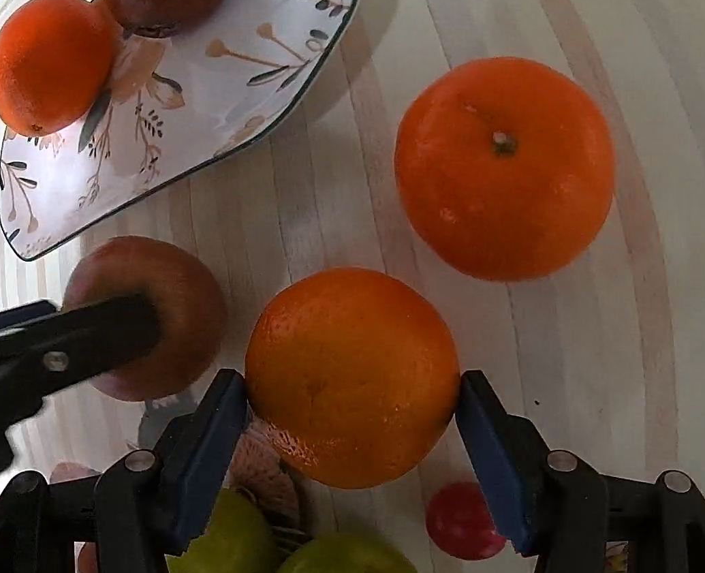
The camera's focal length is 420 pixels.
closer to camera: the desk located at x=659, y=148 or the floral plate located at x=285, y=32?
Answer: the desk
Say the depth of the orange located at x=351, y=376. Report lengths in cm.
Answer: 10 centimeters
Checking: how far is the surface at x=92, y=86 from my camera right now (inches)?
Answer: 7 inches
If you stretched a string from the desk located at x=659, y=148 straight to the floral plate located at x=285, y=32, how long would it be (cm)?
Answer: 15 centimeters
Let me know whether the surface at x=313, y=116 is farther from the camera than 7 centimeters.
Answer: yes
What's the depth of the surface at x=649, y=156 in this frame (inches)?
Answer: 4 inches
